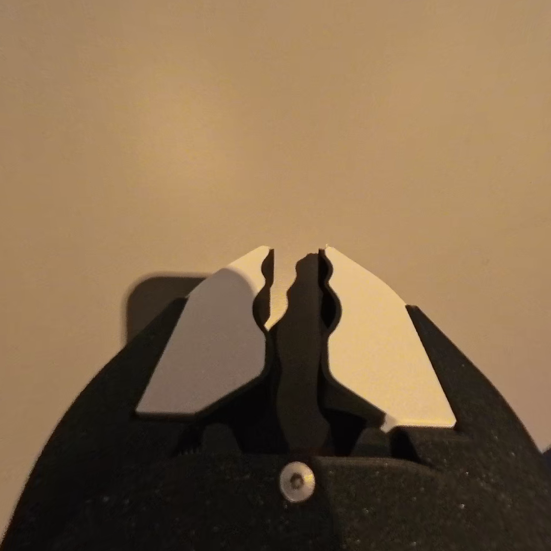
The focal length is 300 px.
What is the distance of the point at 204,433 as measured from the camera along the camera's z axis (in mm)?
61

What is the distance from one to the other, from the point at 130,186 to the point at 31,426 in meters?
0.110

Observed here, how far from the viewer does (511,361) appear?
0.502ft

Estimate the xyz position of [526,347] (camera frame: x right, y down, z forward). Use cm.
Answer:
(13.7, 3.8, 15.6)

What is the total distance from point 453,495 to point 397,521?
0.011m

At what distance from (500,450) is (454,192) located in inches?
6.19

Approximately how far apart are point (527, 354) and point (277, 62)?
22.0 centimetres

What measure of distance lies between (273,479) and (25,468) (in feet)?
0.417

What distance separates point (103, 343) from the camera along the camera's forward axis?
13.8 cm

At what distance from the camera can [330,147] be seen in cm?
17.1

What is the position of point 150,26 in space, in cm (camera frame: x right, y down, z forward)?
(-7.0, -14.5, 17.7)

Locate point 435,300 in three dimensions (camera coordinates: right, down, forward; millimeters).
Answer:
(87, 12, 157)

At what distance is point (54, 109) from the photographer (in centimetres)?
16.0

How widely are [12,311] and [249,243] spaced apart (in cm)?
10.5

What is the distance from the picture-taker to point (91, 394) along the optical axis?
70 millimetres

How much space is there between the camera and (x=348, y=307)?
93 millimetres

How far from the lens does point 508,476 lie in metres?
0.053

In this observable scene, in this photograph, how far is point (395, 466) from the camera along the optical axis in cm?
5.2
